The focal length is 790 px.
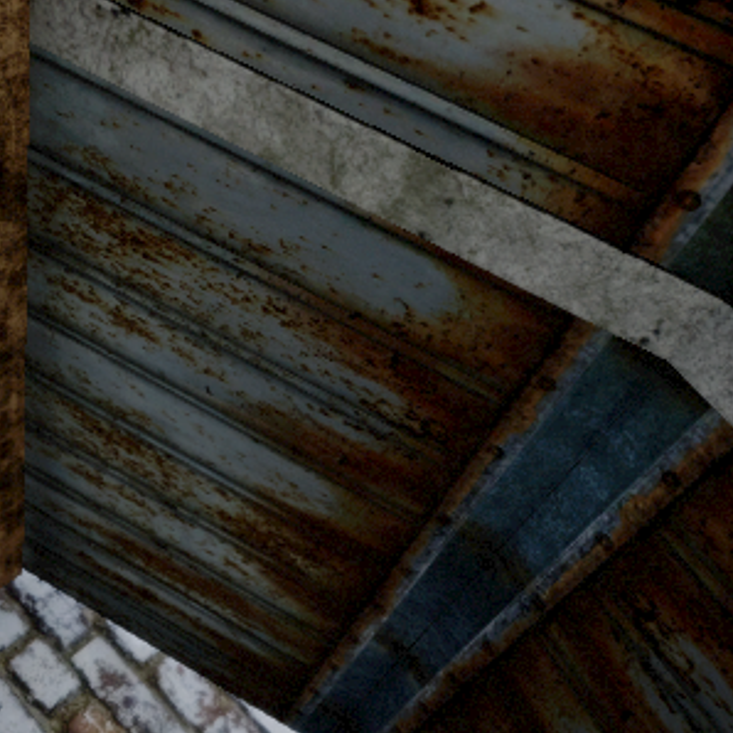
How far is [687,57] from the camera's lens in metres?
1.54

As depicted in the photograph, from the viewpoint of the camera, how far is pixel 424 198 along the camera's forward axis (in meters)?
1.88

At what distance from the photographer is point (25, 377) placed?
296cm

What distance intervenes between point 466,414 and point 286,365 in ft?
1.84

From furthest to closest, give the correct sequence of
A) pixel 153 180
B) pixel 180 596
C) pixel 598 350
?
pixel 180 596 > pixel 153 180 > pixel 598 350

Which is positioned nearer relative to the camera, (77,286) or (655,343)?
(655,343)

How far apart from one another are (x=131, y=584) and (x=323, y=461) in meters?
1.63

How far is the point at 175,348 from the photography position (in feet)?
8.35

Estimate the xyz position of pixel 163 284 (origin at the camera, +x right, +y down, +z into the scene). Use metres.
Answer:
(-0.64, -0.26, 2.39)

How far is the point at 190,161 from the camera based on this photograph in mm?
2069

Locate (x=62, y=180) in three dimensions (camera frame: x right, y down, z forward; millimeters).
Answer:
(-912, -555, 2269)

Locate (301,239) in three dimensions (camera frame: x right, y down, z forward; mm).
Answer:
(-183, -340, 2103)

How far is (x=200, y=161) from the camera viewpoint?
6.75ft

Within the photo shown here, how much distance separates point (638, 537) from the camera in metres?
2.14

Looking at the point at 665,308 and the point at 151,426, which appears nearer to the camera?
the point at 665,308

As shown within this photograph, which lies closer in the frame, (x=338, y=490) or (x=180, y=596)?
(x=338, y=490)

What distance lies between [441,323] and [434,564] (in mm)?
1021

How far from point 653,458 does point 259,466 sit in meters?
1.31

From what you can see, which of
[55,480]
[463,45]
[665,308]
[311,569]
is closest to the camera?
[463,45]

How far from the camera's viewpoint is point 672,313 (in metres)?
1.85

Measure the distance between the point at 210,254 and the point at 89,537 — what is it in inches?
75.8

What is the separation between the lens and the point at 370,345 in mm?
2247

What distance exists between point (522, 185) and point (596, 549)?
1061mm
